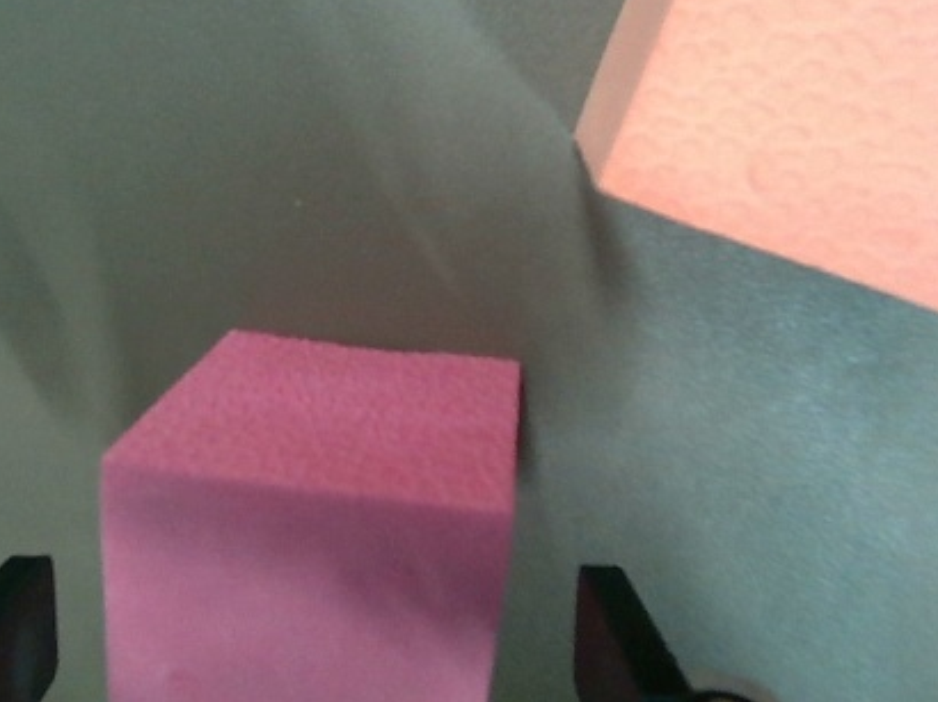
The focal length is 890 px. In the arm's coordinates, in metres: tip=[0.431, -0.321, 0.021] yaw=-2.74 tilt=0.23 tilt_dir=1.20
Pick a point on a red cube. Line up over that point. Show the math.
Red cube: at (312, 597)
Spot straight below the gripper: (317, 610)
Error right in the picture ≈ 0.007 m
Error up in the picture ≈ 0.024 m
Picture right, in the arm's axes = (cos(yaw), sin(yaw)) = (cos(-2.74), sin(-2.74)) = (-0.920, -0.391)
Picture up, in the arm's axes = (-sin(yaw), cos(yaw)) = (0.391, -0.920)
Move = error right × picture right + error up × picture up = 0.007 × (-0.920, -0.391) + 0.024 × (0.391, -0.920) = (0.003, -0.025) m
Goal = tip + move = (0.431, -0.321) + (0.003, -0.025) = (0.434, -0.346) m
Distance to move = √(0.003² + (-0.025)²) = 0.025 m
Lined up before moving (within 0.02 m)? 0.025 ≥ 0.02, so no
